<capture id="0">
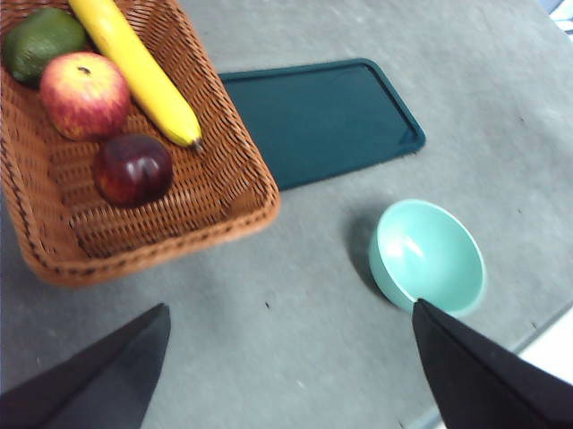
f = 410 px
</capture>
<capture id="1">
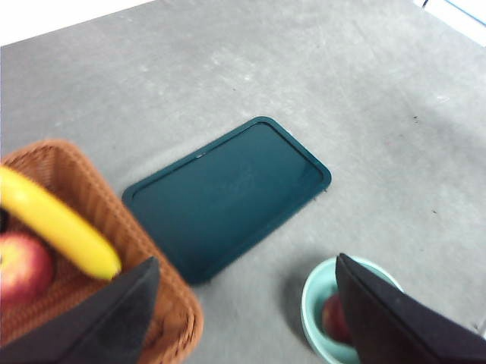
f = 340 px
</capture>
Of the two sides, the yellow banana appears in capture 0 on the left.
